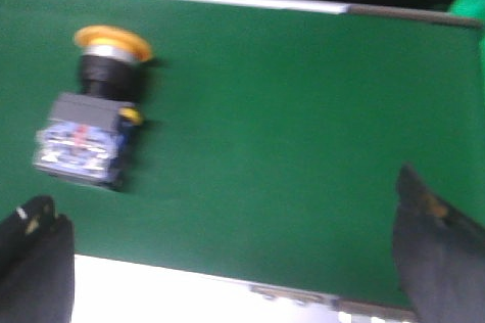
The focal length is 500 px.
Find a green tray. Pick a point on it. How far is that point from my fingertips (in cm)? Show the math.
Where the fingertips would meet: pixel (231, 228), depth ~ 11.7 cm
Green tray: pixel (288, 117), depth ~ 26.1 cm
Forward = object depth - fingertip depth = 26.1 - 11.7 = 14.4 cm
Right of the fingertips ~ 3.3 cm
Down from the fingertips ~ -1.8 cm
Total distance = sqrt(forward**2 + right**2 + down**2) = sqrt(14.4**2 + 3.3**2 + (-1.8)**2) = 14.9 cm
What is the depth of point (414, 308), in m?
0.105
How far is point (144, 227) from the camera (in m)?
0.241
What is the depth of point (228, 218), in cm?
24.2
